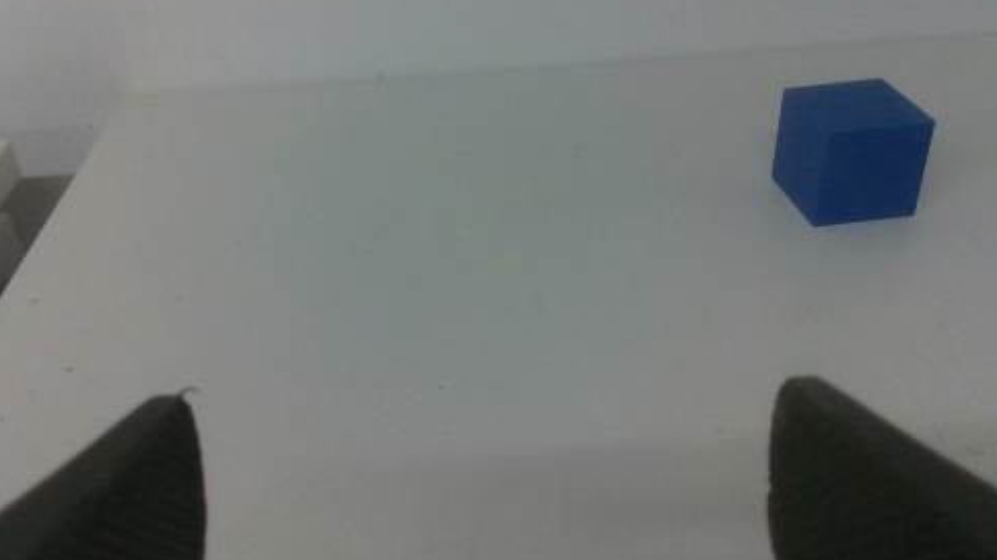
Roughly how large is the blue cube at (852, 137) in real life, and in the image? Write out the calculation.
Actual span ≈ 6.7 cm
Opposite edges: (847, 81), (860, 220)
Span in pixels = √((860 − 847)² + (220 − 81)²) = 140 px
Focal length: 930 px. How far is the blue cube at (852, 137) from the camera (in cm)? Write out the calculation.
Depth = focal length × actual span / span in pixels = 930 × 6.7 / 140 = 44.5 cm
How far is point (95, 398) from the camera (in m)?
0.368
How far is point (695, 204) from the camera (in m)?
0.461
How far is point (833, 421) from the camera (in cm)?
10.1
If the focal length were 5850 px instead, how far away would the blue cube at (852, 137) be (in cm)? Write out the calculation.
Depth = focal length × actual span / span in pixels = 5850 × 6.7 / 140 = 280.0 cm
